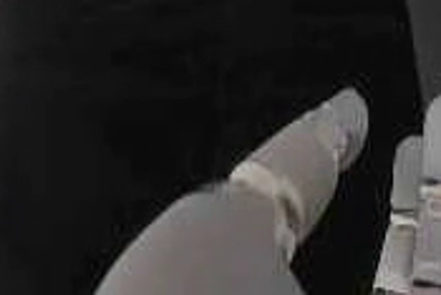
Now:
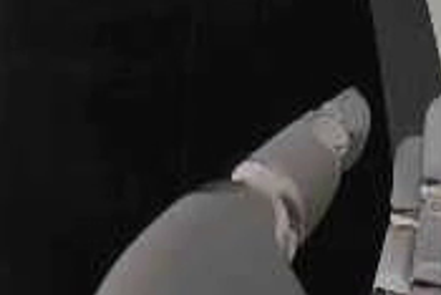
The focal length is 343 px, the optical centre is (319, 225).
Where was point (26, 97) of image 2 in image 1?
[51, 110]
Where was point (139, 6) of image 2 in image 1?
[169, 29]
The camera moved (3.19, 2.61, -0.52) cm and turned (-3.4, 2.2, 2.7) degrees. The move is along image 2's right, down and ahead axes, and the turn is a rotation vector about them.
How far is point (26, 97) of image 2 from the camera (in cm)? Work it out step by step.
Match in image 1: (51, 110)
Lens distortion: too large to triangulate
Depth ≈ 84.2 cm
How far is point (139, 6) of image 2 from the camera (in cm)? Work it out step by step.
Match in image 1: (169, 29)
Lens distortion: too large to triangulate
Depth ≈ 92.7 cm
